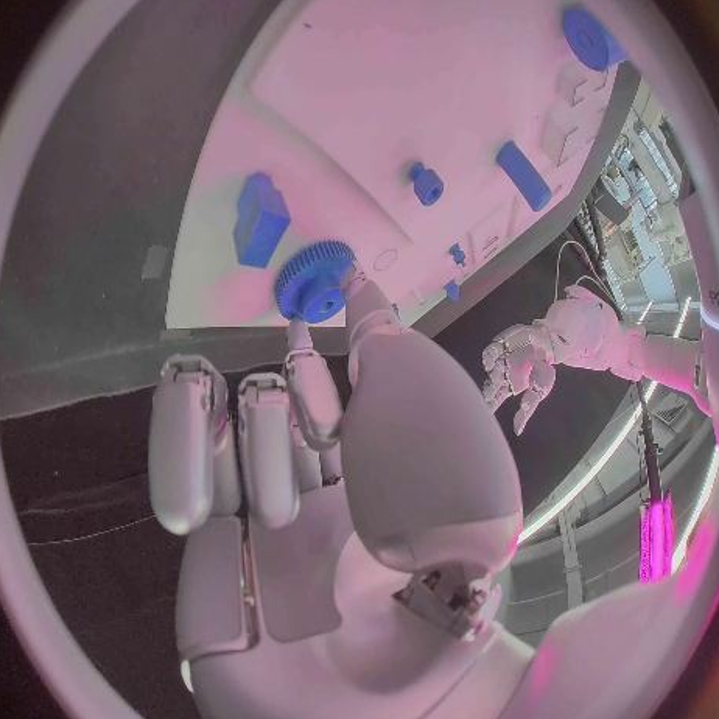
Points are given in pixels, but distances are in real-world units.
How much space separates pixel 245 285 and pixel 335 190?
71 millimetres

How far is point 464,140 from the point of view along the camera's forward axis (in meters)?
0.078

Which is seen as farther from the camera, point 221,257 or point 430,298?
point 430,298

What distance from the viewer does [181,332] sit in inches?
4.61

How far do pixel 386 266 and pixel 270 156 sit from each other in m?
0.134

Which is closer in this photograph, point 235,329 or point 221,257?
point 221,257

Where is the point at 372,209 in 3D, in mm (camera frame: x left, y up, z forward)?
(-8, 73, 115)

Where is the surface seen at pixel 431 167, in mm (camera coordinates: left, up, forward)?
(-39, 81, 89)

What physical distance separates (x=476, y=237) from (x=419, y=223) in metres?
0.120

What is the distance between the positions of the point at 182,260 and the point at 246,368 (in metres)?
0.159

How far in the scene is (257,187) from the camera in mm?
61

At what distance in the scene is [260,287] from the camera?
0.411 ft

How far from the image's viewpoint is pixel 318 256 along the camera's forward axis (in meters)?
0.114

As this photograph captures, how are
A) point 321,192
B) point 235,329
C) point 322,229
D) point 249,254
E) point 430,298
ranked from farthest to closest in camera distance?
1. point 430,298
2. point 235,329
3. point 322,229
4. point 321,192
5. point 249,254

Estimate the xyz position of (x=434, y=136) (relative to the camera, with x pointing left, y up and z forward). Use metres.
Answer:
(-0.035, 0.083, 0.072)

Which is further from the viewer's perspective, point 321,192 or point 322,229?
point 322,229

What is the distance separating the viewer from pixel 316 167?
2.99 inches

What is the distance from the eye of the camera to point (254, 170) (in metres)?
0.064

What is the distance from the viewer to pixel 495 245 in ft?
0.797

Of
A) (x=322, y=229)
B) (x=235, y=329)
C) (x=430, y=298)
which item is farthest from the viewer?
(x=430, y=298)

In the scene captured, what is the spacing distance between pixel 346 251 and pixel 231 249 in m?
0.069

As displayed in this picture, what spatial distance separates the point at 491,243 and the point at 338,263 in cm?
23.2

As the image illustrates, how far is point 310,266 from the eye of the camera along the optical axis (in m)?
0.113
